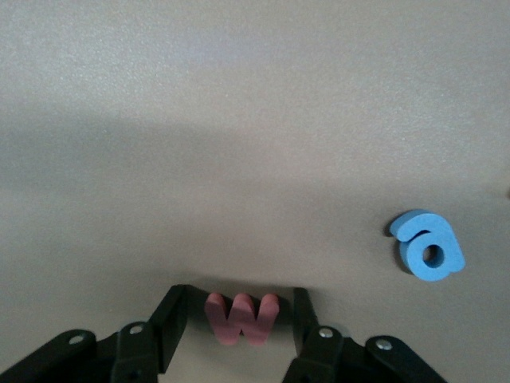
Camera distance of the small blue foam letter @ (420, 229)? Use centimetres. 13.7 cm
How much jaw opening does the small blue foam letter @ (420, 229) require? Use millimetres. 25 mm
